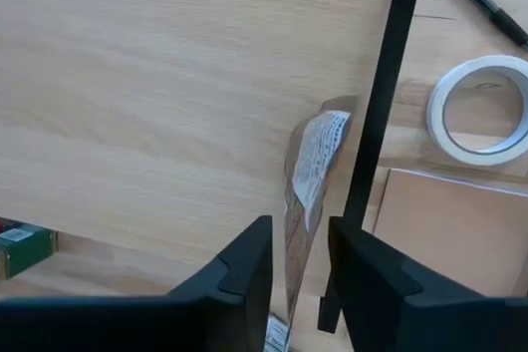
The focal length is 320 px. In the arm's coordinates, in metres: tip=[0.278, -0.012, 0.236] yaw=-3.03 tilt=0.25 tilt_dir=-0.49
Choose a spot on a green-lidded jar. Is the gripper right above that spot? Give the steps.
Green-lidded jar: at (3, 255)
Spot straight below the gripper: (320, 168)
Error right in the image ~ -0.353 m
Error up in the image ~ -0.129 m
Image right, in the arm's axes = (cos(yaw), sin(yaw)) = (cos(-3.03), sin(-3.03)) = (-0.994, -0.111)
Image up, in the arm's axes = (-sin(yaw), cos(yaw)) = (0.111, -0.994)
Move = error right * image right + error up * image up = -0.353 * (-0.994, -0.111) + (-0.129) * (0.111, -0.994) = (0.337, 0.167) m
Target = tip + move = (0.278, -0.012) + (0.337, 0.167) = (0.615, 0.155) m
Length of the move = sqrt(0.337**2 + 0.167**2) = 0.376 m
Lined up (within 0.02 m)? 0.376 >= 0.02, so no
